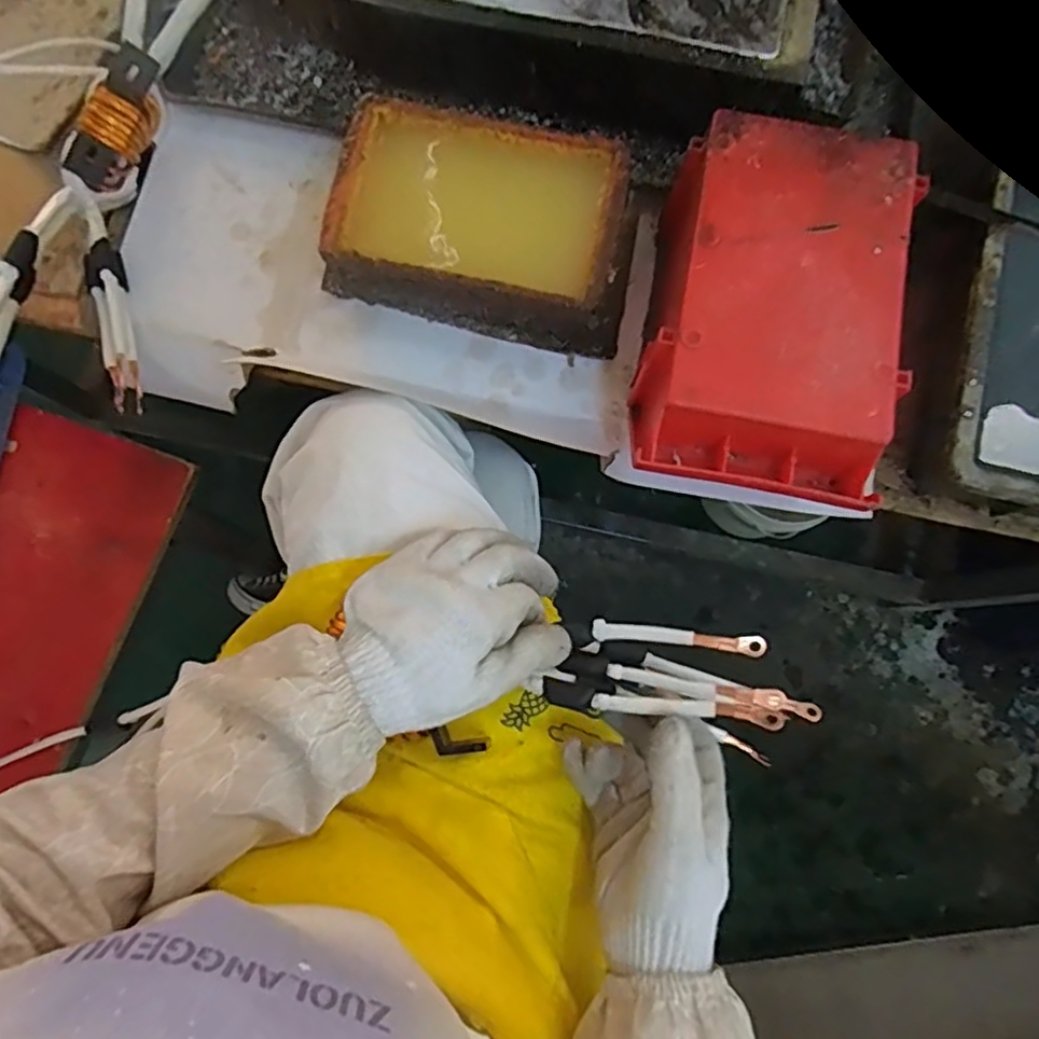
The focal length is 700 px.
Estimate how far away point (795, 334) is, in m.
0.422
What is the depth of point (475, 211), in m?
0.488
